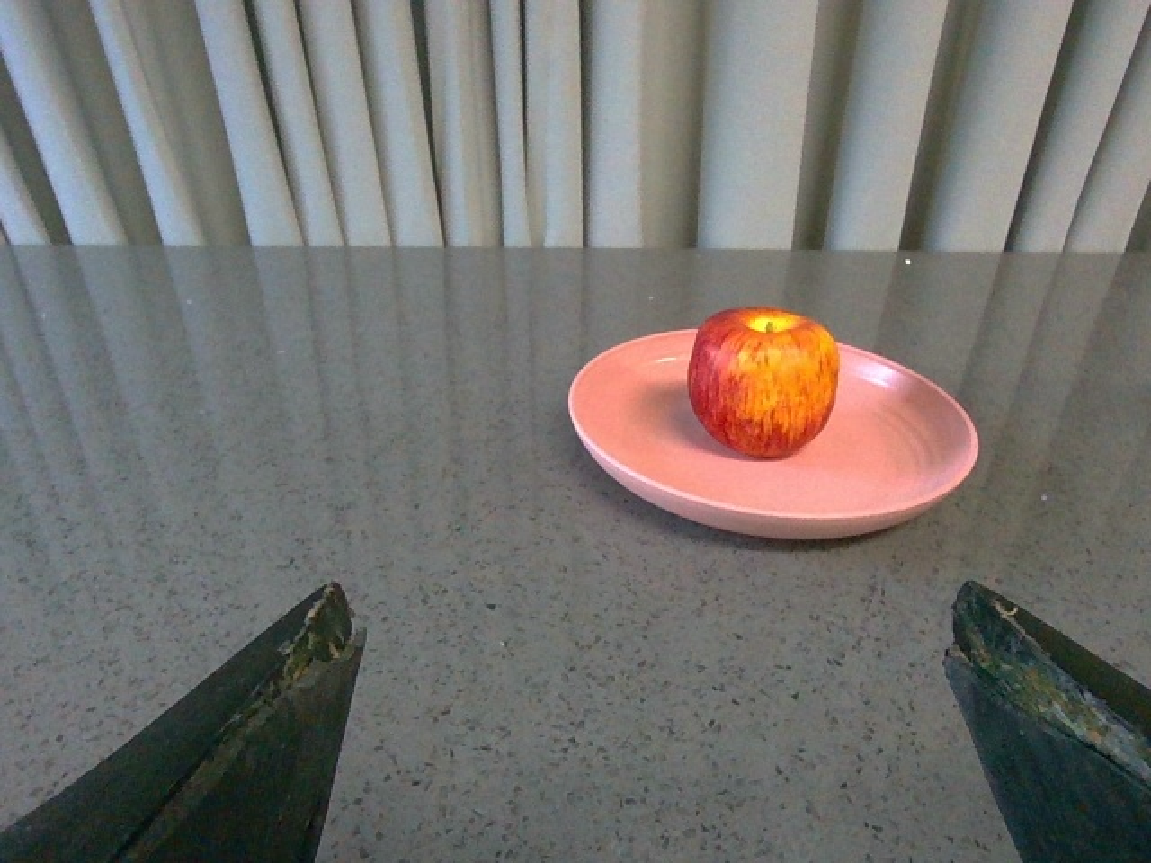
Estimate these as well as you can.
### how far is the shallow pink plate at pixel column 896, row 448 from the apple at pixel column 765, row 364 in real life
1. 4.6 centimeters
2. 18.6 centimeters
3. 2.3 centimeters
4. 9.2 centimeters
4.

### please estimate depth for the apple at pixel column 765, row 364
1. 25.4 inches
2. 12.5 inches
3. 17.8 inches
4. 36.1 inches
2.

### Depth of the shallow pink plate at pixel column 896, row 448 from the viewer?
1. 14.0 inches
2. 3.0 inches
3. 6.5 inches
1.

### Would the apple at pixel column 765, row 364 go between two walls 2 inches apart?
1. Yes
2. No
2.

